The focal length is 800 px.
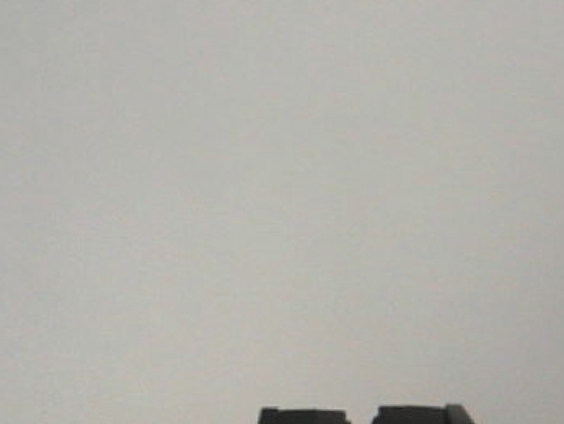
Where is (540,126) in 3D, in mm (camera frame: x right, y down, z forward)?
(252, -84, 773)

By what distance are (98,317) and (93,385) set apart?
0.220ft

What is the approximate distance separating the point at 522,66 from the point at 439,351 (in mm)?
291

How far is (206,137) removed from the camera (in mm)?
801

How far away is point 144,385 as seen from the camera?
800 mm

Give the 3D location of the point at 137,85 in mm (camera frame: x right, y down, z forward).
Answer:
(-138, -121, 807)

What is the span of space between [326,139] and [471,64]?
0.159 meters

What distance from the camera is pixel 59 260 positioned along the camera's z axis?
2.659 feet

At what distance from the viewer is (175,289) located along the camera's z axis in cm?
80.0

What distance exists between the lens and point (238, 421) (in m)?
0.792

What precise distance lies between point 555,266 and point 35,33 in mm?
551

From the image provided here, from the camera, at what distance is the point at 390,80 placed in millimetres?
786

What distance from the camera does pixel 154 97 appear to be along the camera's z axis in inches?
31.71

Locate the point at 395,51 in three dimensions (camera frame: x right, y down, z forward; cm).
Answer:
(11.0, -15.6, 78.6)

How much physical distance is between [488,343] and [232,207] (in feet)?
0.932

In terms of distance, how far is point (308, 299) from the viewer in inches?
31.06

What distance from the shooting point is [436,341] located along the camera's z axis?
0.777 meters

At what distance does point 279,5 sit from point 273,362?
348 mm
